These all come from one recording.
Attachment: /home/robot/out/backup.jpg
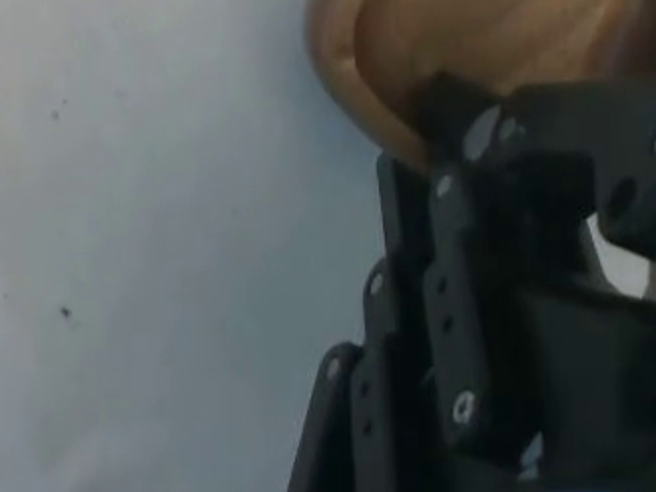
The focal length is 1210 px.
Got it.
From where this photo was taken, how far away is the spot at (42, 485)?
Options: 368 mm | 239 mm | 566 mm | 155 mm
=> 368 mm
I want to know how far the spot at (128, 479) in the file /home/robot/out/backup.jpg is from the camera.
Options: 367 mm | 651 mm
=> 367 mm
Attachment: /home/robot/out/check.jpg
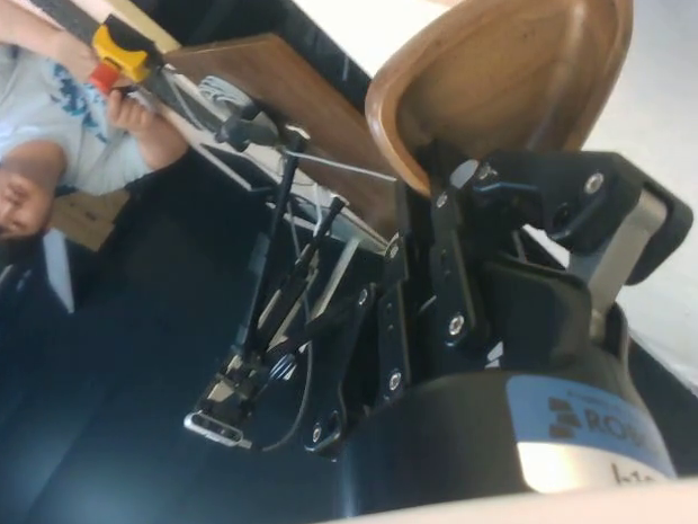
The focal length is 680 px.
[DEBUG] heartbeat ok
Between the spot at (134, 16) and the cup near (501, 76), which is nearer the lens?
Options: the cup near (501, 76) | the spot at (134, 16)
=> the cup near (501, 76)
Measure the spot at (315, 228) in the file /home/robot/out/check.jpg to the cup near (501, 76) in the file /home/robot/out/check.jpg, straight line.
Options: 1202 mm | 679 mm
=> 1202 mm
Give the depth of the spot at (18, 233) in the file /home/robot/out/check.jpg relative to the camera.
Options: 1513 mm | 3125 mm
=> 1513 mm
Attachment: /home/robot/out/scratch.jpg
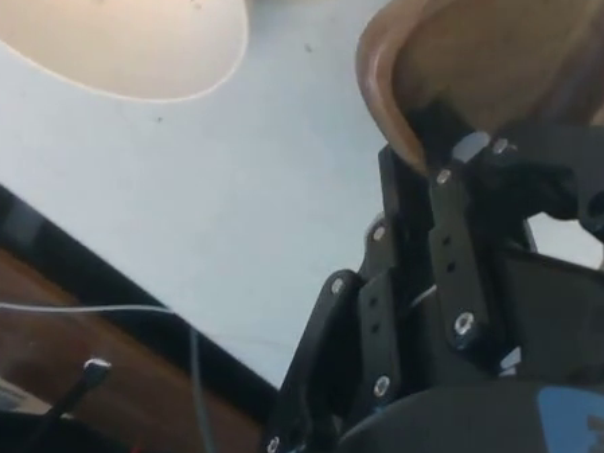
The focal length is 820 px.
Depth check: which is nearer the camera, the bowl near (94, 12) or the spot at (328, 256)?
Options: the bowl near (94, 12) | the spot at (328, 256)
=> the bowl near (94, 12)
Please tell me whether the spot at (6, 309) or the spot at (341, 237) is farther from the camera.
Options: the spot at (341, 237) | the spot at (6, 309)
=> the spot at (6, 309)
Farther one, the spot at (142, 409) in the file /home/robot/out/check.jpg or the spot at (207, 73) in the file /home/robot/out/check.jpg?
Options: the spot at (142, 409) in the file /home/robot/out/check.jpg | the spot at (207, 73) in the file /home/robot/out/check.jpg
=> the spot at (142, 409) in the file /home/robot/out/check.jpg
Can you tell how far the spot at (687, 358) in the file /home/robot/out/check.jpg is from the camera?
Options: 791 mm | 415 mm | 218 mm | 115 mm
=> 791 mm
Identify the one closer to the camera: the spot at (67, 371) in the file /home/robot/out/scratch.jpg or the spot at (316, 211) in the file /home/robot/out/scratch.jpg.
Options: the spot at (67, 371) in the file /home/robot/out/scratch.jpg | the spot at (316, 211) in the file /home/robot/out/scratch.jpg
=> the spot at (316, 211) in the file /home/robot/out/scratch.jpg
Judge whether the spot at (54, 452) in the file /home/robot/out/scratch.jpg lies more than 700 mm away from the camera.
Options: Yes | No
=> Yes
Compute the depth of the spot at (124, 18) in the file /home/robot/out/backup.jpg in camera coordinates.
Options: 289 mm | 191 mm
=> 289 mm
